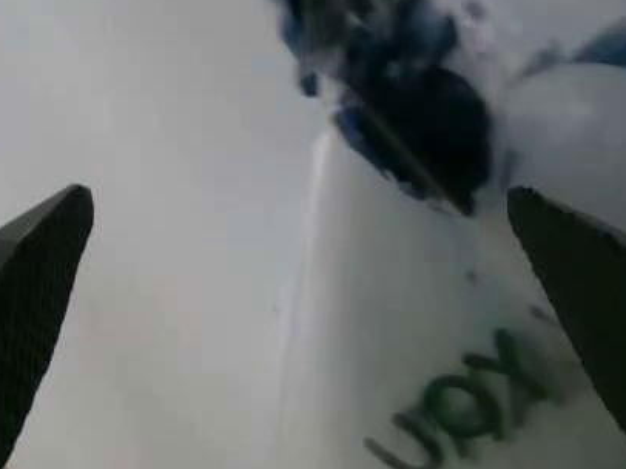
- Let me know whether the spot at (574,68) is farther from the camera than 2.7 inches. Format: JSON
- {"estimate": true}
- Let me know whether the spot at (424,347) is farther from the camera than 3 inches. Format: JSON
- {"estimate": true}
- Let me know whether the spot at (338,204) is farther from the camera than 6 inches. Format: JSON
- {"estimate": true}
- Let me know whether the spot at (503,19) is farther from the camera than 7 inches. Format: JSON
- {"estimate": false}
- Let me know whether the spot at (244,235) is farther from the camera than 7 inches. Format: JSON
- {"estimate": true}
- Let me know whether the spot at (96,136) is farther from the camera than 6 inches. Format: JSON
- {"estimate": true}
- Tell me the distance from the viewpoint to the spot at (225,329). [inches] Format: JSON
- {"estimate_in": 11.3}
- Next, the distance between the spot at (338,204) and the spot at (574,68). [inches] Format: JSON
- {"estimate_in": 3.7}
